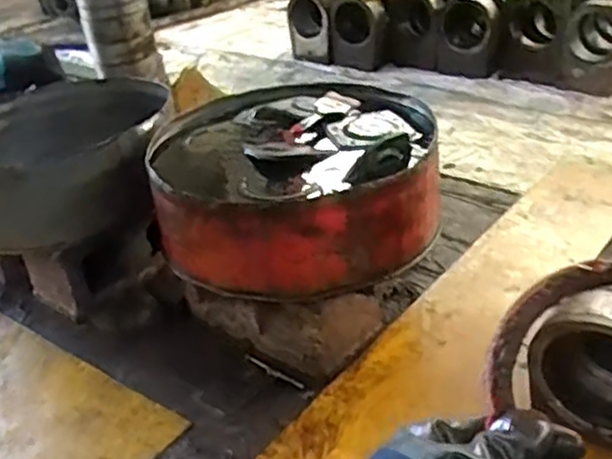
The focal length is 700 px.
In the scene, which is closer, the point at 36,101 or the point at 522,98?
the point at 36,101

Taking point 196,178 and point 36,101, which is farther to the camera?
point 36,101

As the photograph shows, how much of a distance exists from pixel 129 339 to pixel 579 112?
1.524 m

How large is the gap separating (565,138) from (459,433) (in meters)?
1.803

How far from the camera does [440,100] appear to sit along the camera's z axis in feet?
7.562

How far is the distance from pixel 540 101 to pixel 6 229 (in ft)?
5.405

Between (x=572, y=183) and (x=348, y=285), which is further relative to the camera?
(x=572, y=183)

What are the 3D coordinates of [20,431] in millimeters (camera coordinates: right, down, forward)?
(-482, 341, 1170)

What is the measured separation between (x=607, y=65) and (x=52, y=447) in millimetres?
1978

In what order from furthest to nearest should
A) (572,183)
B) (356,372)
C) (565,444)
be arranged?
1. (572,183)
2. (356,372)
3. (565,444)

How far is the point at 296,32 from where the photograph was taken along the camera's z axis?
2675mm

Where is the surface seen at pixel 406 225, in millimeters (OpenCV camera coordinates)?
(165, -7, 1168)

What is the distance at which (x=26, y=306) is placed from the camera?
150.3cm

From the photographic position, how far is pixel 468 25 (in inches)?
95.18

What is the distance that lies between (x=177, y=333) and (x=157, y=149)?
1.225 feet

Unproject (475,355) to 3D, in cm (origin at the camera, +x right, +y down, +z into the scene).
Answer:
(30.7, 23.0, 129.7)

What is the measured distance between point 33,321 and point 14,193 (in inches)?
11.84

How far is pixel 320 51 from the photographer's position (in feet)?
8.617

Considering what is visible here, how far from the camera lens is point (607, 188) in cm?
177.7

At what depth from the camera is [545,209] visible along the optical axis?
1.671m

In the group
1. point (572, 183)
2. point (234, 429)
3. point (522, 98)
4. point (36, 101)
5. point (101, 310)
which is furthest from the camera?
point (522, 98)

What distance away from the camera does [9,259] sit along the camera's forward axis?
1447 millimetres

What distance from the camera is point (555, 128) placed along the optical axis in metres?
2.111
